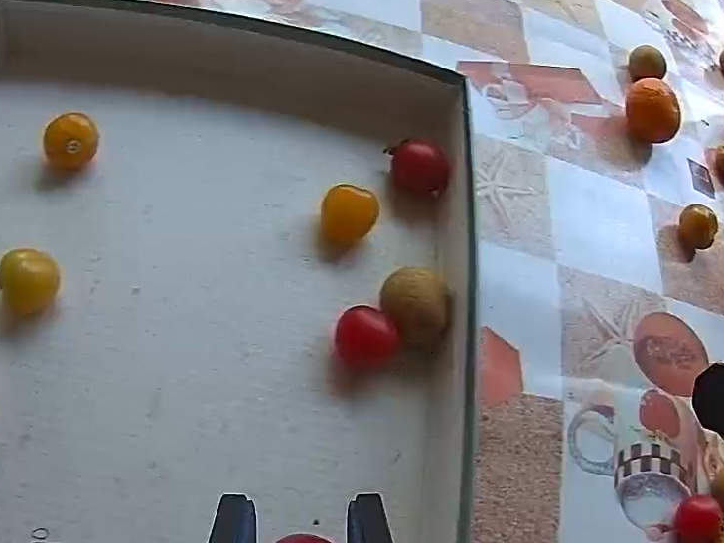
Which side of the image would the white tray located at <138, 432> move toward on its way to the brown longan, the left or the right?
Right.

Is the brown longan too wide to go between the gripper's fingers at their full opening of 1.9 inches?
Nope.

Relative to the photo, should the white tray located at <138, 432> be pushed down or up so it arrives at the brown longan?
Up.

